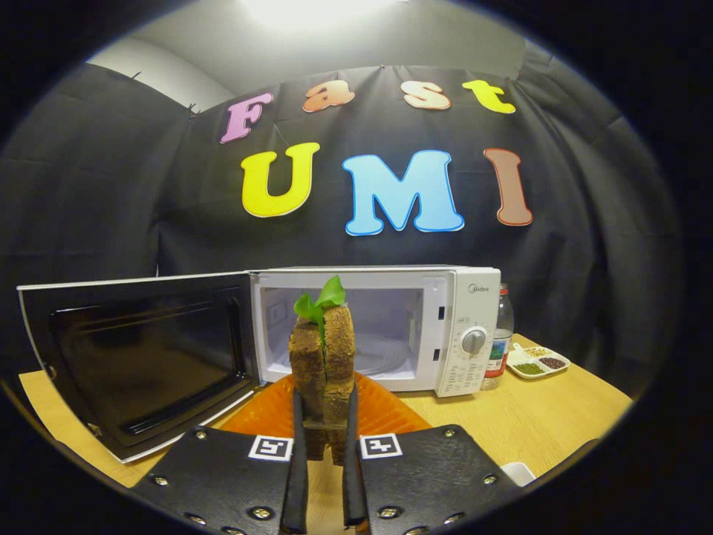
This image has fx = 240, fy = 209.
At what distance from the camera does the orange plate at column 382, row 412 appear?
8.8 centimetres

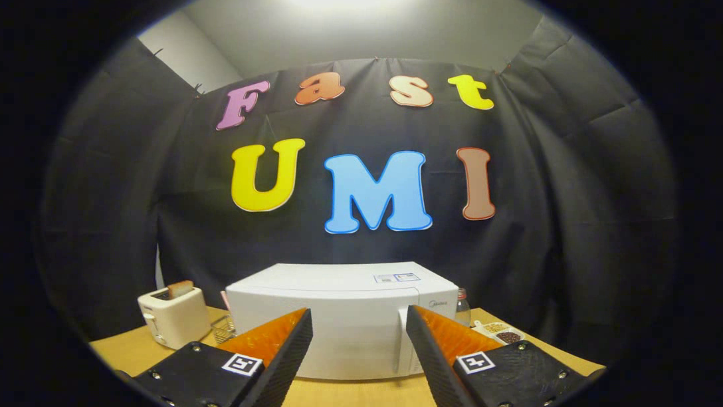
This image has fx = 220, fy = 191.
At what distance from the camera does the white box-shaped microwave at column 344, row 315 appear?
29.8 centimetres

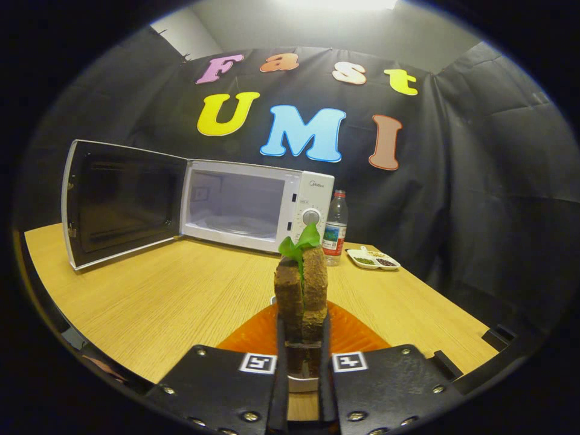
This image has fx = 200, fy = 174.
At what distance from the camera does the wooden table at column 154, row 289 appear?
24.8 centimetres

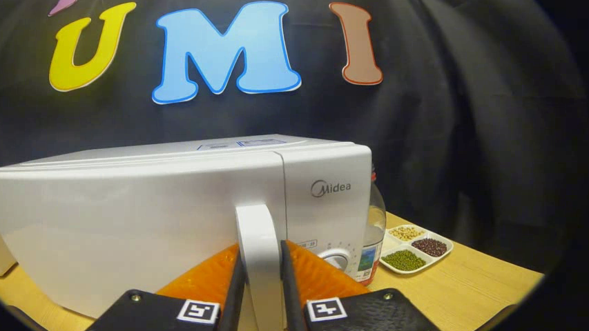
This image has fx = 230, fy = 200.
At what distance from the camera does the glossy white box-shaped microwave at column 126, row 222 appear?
11.4 centimetres

